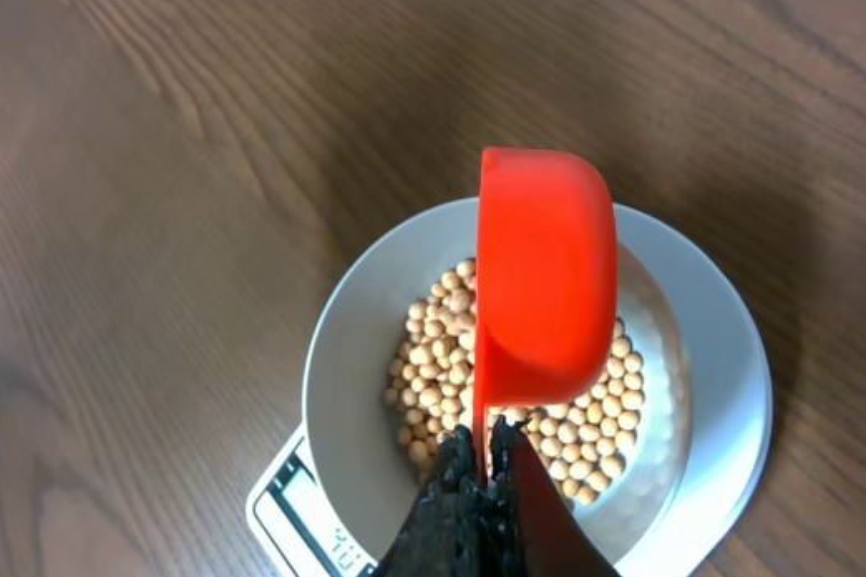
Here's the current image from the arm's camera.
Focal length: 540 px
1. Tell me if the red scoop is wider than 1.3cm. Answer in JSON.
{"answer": true}
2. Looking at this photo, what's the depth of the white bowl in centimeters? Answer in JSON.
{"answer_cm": 19}
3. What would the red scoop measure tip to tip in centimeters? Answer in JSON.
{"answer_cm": 5}
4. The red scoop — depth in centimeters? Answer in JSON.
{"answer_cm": 10}
